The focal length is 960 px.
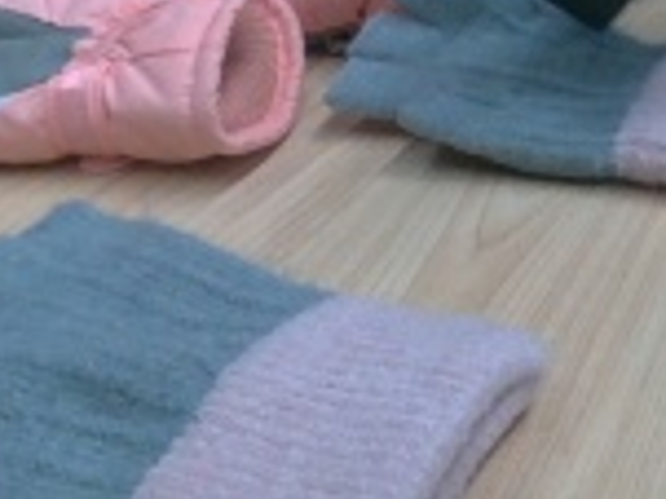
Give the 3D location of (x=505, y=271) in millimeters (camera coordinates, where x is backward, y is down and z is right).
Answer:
(-247, 6, 44)

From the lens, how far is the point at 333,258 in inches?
10.23

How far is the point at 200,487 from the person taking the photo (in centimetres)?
16.8

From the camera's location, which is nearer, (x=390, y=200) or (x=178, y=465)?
(x=178, y=465)

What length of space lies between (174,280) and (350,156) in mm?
99

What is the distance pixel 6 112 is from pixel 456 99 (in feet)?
0.48

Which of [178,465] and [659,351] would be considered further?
[659,351]

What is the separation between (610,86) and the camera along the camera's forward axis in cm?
30.5

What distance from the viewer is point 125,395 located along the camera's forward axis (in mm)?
198

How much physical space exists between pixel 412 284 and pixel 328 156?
8.4 centimetres

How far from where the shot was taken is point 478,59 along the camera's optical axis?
0.32 meters

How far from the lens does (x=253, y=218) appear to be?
0.933ft

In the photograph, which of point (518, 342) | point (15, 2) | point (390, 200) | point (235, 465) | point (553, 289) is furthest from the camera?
point (15, 2)

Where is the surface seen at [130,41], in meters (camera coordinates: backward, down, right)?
(-0.309, -0.065, -0.064)

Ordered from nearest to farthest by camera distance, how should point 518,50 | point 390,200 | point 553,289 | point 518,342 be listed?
1. point 518,342
2. point 553,289
3. point 390,200
4. point 518,50

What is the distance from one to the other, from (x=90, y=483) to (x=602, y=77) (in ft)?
0.69

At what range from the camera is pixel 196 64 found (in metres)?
0.29

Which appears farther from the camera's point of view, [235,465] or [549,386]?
[549,386]

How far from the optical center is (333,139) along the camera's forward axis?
1.077 ft

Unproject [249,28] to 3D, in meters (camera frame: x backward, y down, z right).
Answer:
(-0.324, -0.072, -0.028)

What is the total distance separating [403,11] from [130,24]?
0.09m

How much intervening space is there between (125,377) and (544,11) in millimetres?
197

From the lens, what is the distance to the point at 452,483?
166 mm
